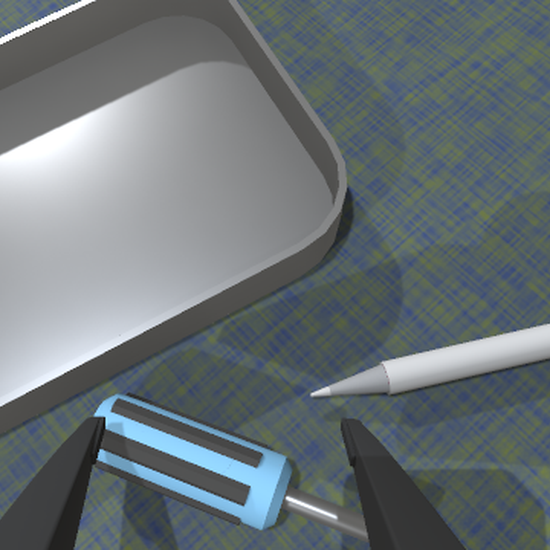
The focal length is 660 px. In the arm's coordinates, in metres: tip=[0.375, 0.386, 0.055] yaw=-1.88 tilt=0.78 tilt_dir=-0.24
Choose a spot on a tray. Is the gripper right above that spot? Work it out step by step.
Tray: pixel (34, 222)
Going straight down, the gripper lands at: (227, 431)
Offset right in the picture: about -0.075 m
Offset up in the picture: about 0.081 m
Picture right, in the arm's axes = (cos(yaw), sin(yaw)) = (cos(-1.88), sin(-1.88)) = (-0.304, -0.953)
Picture up, in the arm's axes = (-sin(yaw), cos(yaw)) = (0.953, -0.304)
Move = offset right * picture right + offset up * picture up = -0.075 * (-0.304, -0.953) + 0.081 * (0.953, -0.304) = (0.100, 0.047) m
Goal = tip + move = (0.375, 0.386) + (0.100, 0.047) = (0.475, 0.433) m
Length of the move = sqrt(0.100^2 + 0.047^2) = 0.110 m
Lined up (within 0.02 m)? 0.110 >= 0.02, so no
